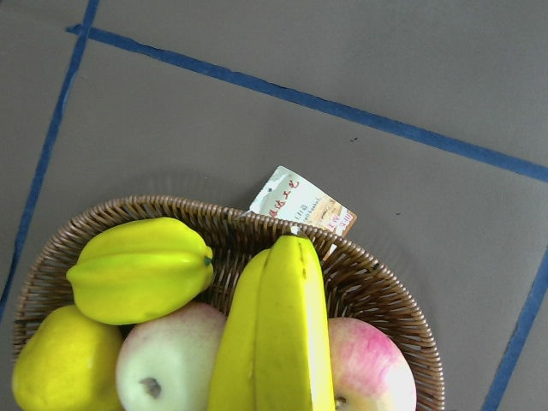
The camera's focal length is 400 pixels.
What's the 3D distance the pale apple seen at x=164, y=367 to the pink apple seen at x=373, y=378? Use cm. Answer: Approx. 12.5 cm.
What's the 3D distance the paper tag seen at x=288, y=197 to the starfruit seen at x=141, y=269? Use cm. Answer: Approx. 11.5 cm.
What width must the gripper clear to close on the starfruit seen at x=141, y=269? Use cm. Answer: Approx. 9.6 cm.
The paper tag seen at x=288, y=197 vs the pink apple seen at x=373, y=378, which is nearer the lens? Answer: The pink apple.
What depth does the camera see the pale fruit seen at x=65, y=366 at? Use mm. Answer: Approx. 257 mm.
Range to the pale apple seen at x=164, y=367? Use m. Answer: Approx. 0.243 m.
